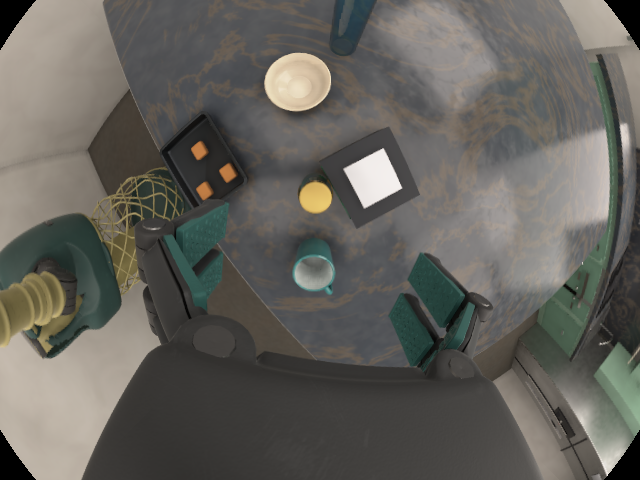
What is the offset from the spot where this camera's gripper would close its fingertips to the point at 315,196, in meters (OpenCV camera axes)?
(-0.006, -0.083, 0.212)

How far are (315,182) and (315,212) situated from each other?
47 millimetres

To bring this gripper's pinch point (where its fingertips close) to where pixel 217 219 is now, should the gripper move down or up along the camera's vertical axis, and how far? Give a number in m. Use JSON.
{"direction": "up", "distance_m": 0.026}

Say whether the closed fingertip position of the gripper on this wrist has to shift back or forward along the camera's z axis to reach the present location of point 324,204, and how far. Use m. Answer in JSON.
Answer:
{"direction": "forward", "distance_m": 0.217}

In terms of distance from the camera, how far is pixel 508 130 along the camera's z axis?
392 mm

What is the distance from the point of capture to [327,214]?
1.559ft

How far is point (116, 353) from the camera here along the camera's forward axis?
873mm

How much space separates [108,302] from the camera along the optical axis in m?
0.588

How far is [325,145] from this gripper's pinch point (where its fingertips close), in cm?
35.8

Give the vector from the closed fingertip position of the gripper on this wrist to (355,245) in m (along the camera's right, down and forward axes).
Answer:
(0.081, -0.003, 0.375)

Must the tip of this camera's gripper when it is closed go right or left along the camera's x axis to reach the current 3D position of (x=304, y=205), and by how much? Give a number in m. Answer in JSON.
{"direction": "left", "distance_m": 0.023}

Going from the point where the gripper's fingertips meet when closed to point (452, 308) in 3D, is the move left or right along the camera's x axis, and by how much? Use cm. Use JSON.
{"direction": "right", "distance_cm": 6.1}

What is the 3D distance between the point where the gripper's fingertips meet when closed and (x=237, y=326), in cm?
8.9

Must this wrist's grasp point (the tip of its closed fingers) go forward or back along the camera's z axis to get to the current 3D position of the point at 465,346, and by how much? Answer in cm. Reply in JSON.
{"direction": "back", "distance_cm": 7.3}

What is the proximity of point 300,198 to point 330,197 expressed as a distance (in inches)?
1.82

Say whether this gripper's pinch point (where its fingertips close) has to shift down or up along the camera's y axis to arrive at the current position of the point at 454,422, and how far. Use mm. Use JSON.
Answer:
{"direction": "down", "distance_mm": 17}

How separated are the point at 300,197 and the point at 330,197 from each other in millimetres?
46

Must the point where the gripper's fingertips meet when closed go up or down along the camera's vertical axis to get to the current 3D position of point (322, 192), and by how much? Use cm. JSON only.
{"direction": "up", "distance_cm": 8.9}

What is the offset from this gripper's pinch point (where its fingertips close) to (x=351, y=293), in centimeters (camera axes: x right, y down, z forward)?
(8.1, 11.9, 42.4)

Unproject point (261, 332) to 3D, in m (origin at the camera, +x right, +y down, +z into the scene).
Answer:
(-0.503, 0.796, 1.772)
